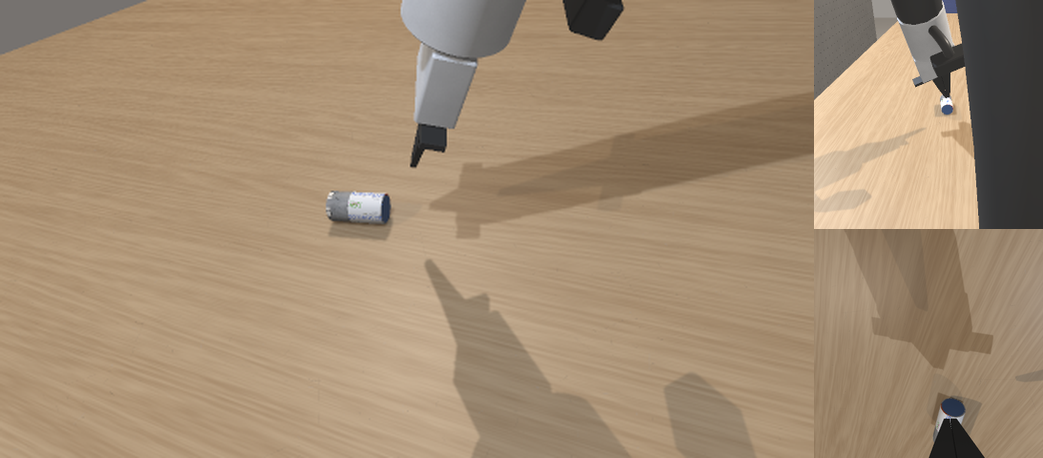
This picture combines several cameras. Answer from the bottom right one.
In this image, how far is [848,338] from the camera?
8.98 inches

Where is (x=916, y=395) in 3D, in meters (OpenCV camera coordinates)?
(-0.014, 0.060, 0.229)

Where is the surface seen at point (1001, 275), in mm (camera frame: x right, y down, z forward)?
(55, -52, 148)

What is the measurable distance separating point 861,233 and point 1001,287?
0.415 ft

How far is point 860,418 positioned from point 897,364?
0.122 meters

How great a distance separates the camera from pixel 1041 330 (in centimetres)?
15.4

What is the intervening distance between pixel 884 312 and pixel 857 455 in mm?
259

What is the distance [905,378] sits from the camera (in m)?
0.224

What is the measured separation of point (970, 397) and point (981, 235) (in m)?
0.148

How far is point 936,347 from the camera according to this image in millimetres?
193

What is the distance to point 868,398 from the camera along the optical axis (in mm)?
260

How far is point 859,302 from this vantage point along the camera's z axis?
0.202 metres

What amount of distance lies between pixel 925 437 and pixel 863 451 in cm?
12.6

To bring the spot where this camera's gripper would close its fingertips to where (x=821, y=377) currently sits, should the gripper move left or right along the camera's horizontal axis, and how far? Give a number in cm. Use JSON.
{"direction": "left", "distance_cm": 16.0}

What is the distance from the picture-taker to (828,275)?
0.202 meters

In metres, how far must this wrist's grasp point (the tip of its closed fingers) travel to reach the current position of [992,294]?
0.103

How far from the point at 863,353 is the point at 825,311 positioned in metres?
0.062

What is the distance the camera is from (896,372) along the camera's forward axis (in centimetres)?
22.4

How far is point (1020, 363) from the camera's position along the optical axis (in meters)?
0.171

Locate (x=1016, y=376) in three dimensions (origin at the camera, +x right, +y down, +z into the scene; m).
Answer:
(0.080, 0.030, 0.177)

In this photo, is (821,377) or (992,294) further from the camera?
(821,377)
